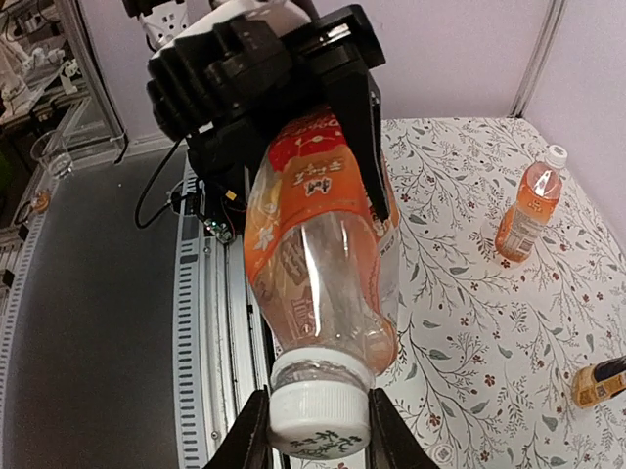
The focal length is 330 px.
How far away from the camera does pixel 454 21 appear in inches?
22.42

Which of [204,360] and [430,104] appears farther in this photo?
[430,104]

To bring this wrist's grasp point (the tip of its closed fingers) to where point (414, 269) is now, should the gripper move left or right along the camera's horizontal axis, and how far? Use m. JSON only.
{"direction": "right", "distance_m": 0.148}

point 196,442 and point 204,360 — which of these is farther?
point 204,360

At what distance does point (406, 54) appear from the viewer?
63.1 cm

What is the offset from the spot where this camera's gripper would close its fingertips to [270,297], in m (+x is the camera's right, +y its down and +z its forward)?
(-0.017, -0.030, 0.021)

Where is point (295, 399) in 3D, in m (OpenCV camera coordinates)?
(-0.005, 0.042, 0.077)

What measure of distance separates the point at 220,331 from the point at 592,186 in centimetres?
81.1

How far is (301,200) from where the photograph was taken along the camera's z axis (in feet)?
0.38

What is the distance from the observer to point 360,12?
0.12 metres

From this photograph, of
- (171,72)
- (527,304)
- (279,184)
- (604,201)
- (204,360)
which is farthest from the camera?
(604,201)

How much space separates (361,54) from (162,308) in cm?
43.5

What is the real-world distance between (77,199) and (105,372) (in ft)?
1.26

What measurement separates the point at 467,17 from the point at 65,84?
1.17 m

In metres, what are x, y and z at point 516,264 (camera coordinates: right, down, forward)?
(0.336, 0.052, 0.483)

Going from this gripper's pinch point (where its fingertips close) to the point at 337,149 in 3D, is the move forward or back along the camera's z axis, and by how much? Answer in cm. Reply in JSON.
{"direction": "forward", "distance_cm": 2.8}

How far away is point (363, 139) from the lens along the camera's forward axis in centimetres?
14.1

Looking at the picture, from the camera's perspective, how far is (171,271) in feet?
1.58

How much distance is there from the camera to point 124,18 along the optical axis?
45.2cm

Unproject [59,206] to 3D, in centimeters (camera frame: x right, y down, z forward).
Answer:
(-54.4, -5.6, 56.5)

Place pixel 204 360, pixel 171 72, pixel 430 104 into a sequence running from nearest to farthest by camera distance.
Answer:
1. pixel 171 72
2. pixel 204 360
3. pixel 430 104

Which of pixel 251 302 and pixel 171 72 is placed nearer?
pixel 171 72

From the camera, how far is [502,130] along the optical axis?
0.70 meters

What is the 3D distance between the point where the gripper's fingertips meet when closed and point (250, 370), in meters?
0.34

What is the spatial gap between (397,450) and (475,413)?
396mm

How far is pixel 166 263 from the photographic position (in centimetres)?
48.9

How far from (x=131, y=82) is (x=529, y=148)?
0.90 metres
